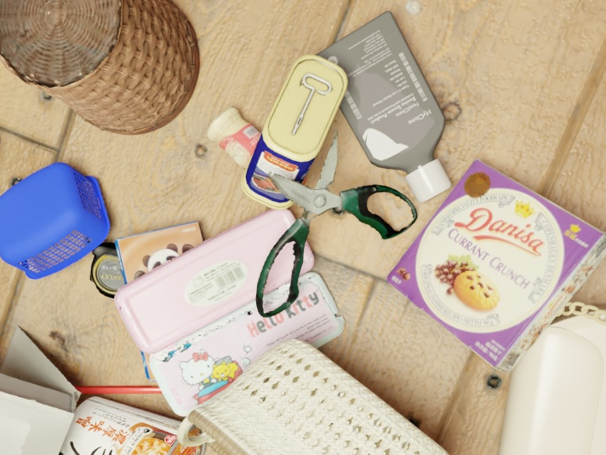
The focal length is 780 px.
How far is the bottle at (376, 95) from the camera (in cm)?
75.5
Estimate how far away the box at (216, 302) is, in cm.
78.3
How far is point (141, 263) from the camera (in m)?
0.80
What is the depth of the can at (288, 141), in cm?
72.6
